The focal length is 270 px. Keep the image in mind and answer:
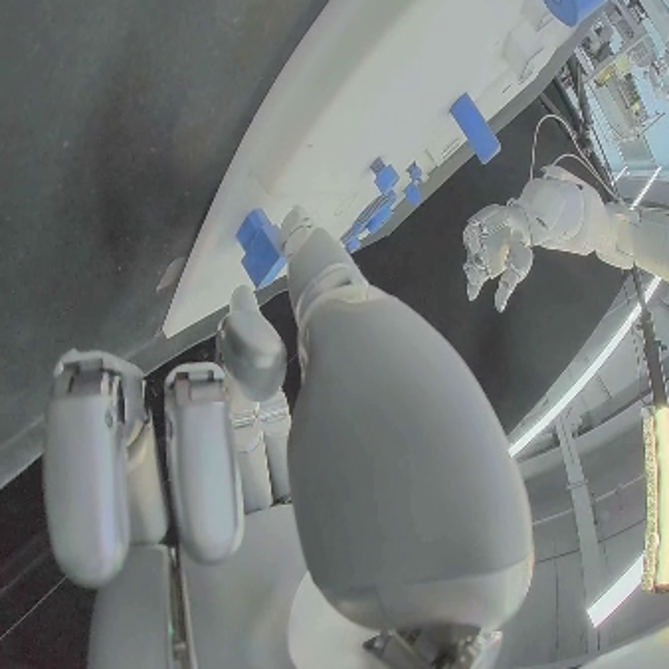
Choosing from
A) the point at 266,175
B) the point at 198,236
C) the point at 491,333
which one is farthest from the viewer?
the point at 491,333

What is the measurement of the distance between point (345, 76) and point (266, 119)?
0.096 ft

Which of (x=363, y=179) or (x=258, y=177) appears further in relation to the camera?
(x=363, y=179)

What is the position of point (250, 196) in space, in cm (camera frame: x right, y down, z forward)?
(-3.6, -4.9, 10.8)

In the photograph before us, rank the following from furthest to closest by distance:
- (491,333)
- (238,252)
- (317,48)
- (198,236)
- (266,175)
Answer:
1. (491,333)
2. (238,252)
3. (198,236)
4. (266,175)
5. (317,48)

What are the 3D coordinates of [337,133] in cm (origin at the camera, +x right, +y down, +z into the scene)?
(0.2, -5.9, 8.8)

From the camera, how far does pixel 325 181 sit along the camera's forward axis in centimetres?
11.8

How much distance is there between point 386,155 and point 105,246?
14.6 cm

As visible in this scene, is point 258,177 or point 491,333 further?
point 491,333

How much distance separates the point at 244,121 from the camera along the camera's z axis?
0.254 ft

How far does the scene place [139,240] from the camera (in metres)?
0.081

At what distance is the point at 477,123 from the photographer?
0.137 metres

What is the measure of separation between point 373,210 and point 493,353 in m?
1.220

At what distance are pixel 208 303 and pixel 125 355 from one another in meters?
0.063

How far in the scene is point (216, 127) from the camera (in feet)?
0.232

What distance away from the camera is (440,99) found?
0.120 metres

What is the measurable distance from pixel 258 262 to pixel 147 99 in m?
0.079

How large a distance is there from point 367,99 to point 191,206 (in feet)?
0.242

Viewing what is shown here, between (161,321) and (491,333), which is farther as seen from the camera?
(491,333)

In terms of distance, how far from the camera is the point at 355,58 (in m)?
0.064

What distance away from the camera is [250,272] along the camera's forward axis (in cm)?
12.5

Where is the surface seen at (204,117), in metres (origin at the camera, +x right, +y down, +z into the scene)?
(-0.038, -0.052, 0.064)

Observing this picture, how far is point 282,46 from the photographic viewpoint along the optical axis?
61mm
